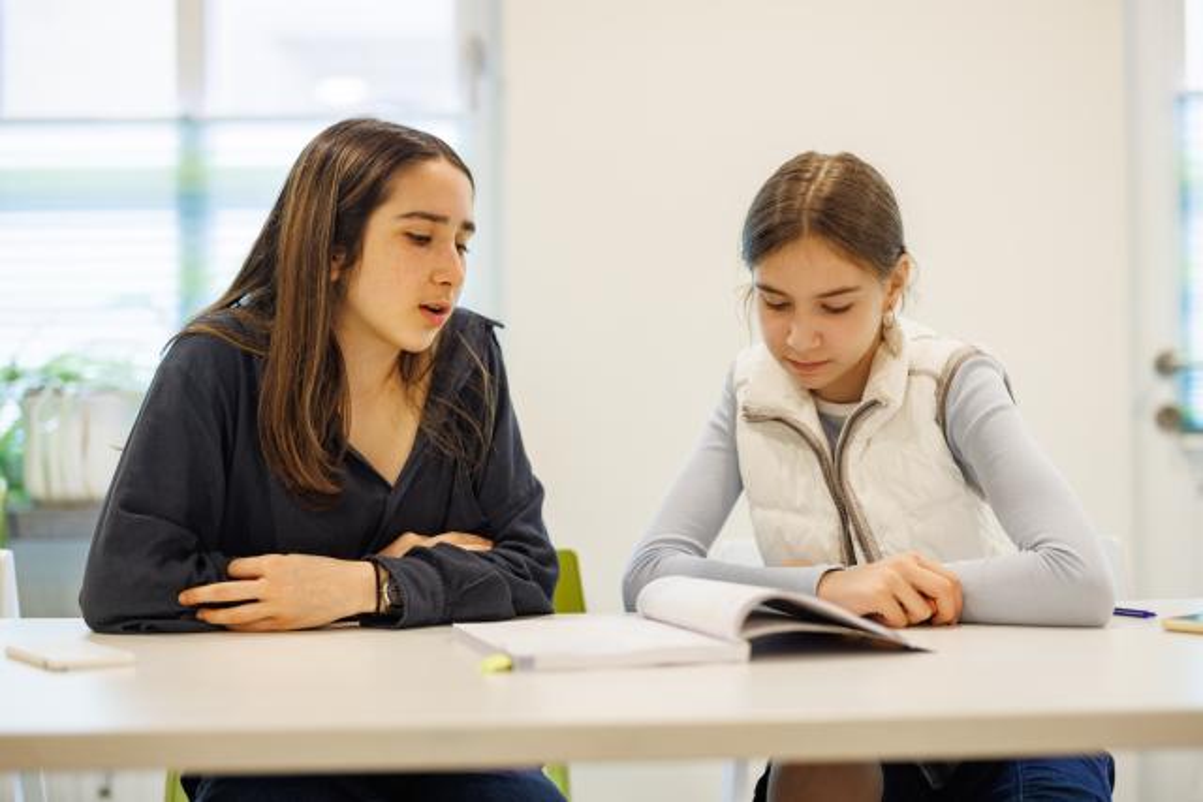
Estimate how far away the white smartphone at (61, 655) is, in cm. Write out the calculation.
Edge pixels: (10, 659), (131, 653)
Actual span parallel to the image plane ~ 10.4 cm
Apparent span = sqrt((131 - 10)**2 + (659 - 653)**2) = 121 px
Focal length ~ 1370 px
Distance from the camera = focal length * actual span / apparent span = 1370 * 10.4 / 121 = 117.8 cm
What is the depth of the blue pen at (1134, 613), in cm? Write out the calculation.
Edge pixels: (1113, 610), (1156, 615)
Actual span parallel to the image plane ~ 5.0 cm
Apparent span = sqrt((1156 - 1113)**2 + (615 - 610)**2) = 43 px
Distance from the camera = focal length * actual span / apparent span = 1370 * 5.0 / 43 = 159.3 cm
